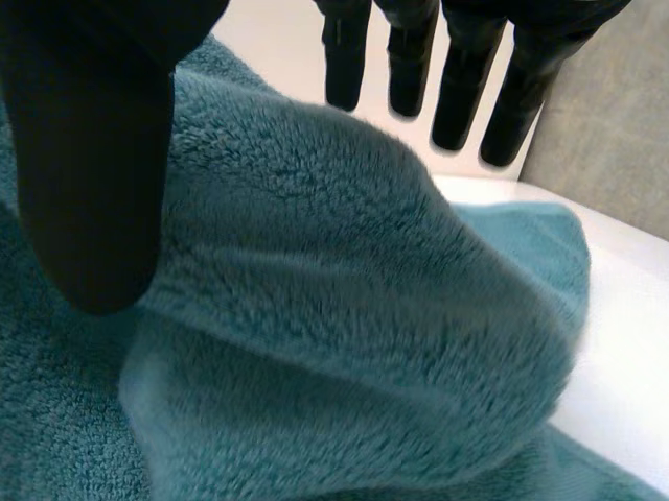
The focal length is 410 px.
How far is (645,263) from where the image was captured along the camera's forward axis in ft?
1.595

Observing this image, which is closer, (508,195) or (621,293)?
(621,293)

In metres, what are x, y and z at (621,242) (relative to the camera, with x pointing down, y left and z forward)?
(-0.006, -0.384, 0.539)

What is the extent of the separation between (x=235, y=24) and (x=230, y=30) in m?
0.011

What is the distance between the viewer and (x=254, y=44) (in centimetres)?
56.6

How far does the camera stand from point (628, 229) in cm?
59.0

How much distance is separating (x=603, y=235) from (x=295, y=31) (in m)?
0.510

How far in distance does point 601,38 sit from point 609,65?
0.168ft

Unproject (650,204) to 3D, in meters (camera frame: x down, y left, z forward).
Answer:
(-0.062, -0.458, 0.584)

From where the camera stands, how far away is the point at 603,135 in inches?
25.61

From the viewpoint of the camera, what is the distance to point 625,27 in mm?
619

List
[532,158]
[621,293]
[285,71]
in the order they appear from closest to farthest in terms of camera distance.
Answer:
[621,293], [285,71], [532,158]

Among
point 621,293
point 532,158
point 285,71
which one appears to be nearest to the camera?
point 621,293

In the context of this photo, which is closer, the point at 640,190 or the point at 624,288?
the point at 624,288

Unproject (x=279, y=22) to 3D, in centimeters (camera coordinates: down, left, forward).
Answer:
(-30.9, 7.0, 56.2)

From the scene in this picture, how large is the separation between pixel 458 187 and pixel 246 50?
0.395 metres

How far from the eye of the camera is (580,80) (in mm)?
688

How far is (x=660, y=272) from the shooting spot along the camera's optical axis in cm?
46.5

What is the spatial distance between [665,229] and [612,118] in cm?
19.3

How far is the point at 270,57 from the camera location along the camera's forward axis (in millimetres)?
580

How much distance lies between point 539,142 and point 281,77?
497 mm

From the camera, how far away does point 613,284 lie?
429 mm
